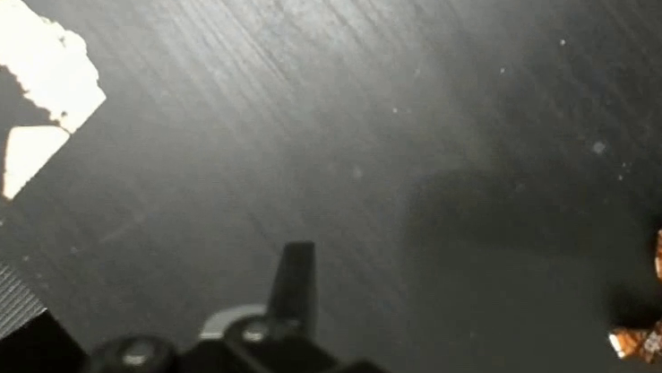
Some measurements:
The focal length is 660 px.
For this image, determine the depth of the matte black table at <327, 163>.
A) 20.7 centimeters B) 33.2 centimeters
A
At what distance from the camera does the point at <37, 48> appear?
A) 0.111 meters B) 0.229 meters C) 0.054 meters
B
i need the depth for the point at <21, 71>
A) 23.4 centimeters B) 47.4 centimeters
A
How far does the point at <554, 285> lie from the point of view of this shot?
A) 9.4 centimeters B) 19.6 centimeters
B
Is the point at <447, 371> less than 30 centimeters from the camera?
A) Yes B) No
A
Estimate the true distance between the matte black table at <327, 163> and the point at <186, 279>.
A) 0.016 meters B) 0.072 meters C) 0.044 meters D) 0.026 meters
B
